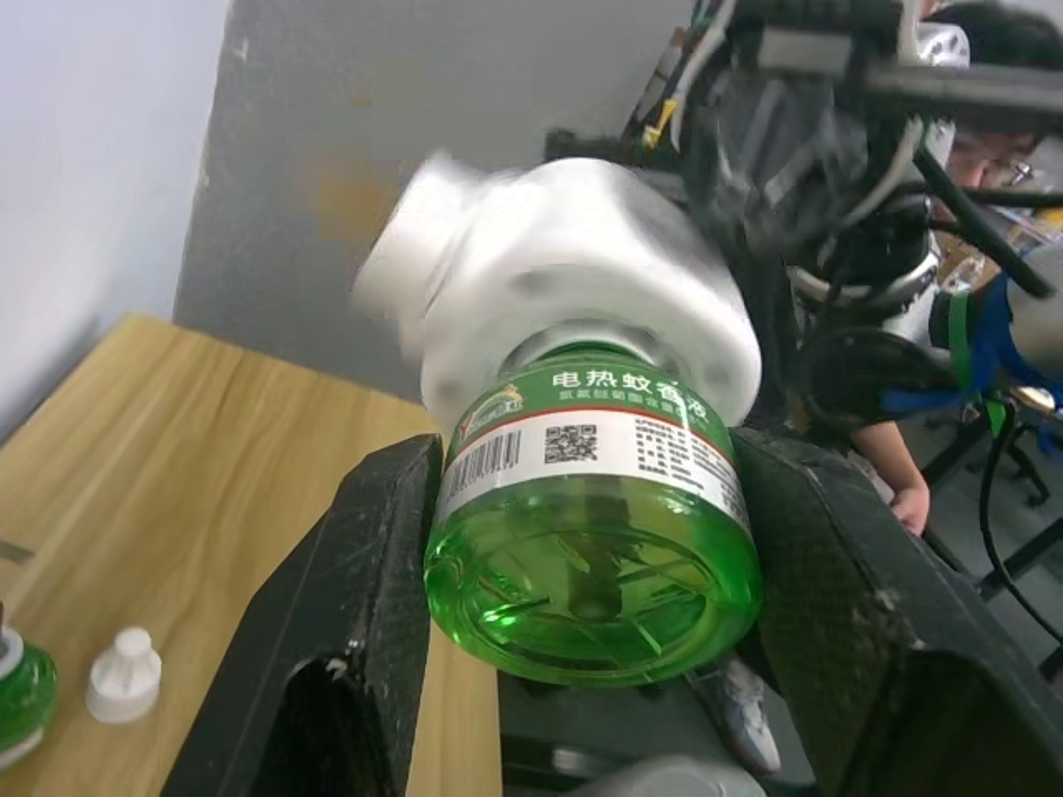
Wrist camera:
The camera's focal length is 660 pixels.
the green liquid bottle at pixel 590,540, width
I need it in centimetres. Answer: 4 centimetres
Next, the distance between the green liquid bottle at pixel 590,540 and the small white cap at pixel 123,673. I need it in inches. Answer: Roughly 11 inches in a straight line.
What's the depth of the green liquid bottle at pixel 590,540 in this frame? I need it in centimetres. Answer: Roughly 7 centimetres.
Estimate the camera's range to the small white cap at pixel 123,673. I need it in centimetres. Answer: Roughly 27 centimetres from the viewpoint.
